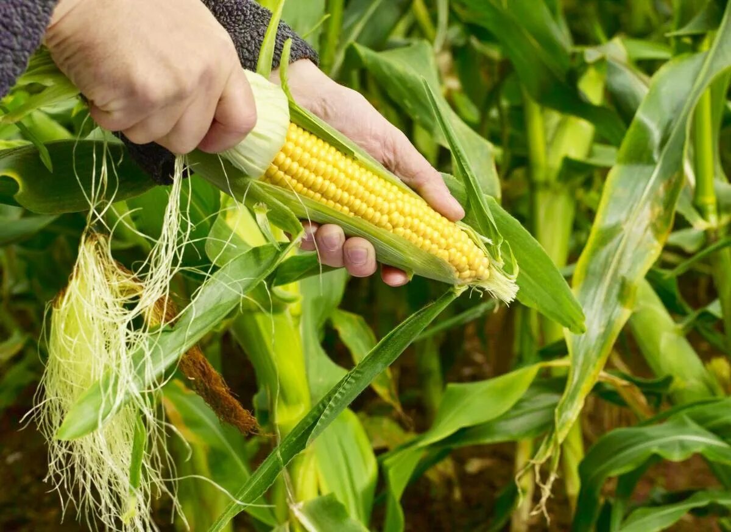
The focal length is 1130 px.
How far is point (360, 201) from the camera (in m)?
0.672
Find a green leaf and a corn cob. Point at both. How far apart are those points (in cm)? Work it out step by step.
Green leaf: at (176, 335), depth ≈ 65.3 cm
Corn cob: at (359, 199), depth ≈ 67.1 cm
Difference across the image ≈ 13.2 cm
Depth difference = 67.1 - 65.3 = 1.8 cm
Distance = √(difference across the image² + depth difference²) = √(13.2² + 1.8²) = 13.3 cm
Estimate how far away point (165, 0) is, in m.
0.557
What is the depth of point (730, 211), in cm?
98.3
